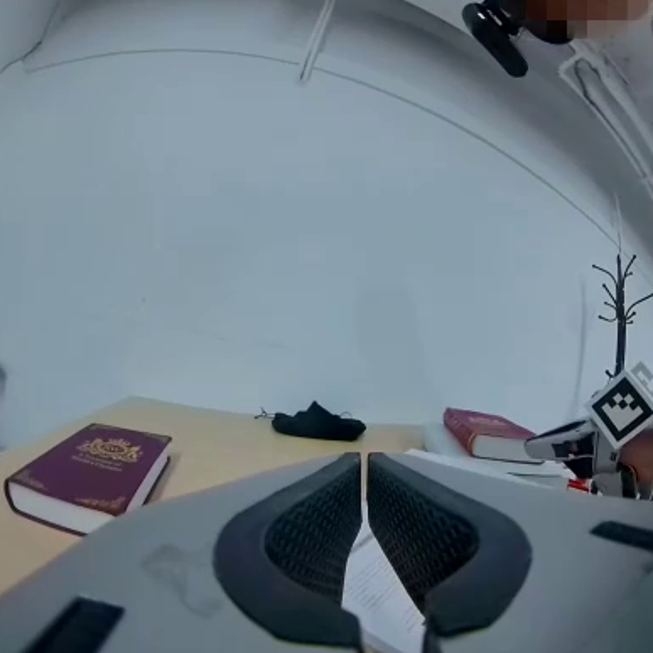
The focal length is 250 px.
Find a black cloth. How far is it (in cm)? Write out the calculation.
Pixel: (313, 422)
Endpoints: (274, 416), (363, 424)
Span in the image = √((363 - 274)² + (424 - 416)²) = 89 px
Real span ≈ 25.2 cm
Distance from the camera = focal length · real span / span in the image = 250 · 25.2 / 89 = 70.8 cm
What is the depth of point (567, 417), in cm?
120.5
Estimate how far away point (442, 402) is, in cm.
92.2
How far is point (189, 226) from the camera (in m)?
0.663
